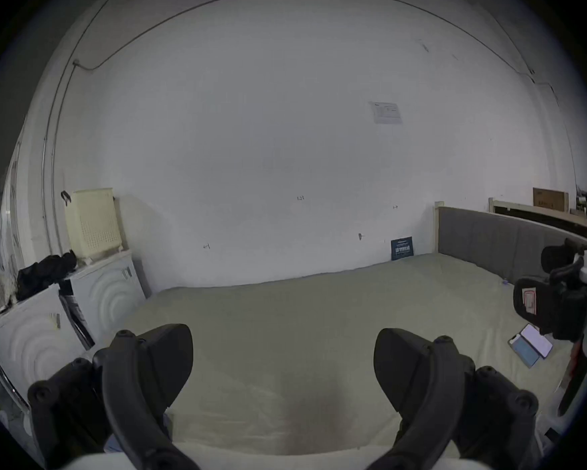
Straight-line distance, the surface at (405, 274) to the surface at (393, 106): 109.6 cm.
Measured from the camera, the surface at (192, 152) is 102.5 cm away.
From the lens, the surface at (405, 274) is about 87.9 cm away.
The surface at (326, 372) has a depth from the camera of 42.2 cm.
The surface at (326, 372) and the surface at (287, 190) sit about 92.2 cm from each other.
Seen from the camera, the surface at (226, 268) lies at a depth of 115.9 cm.
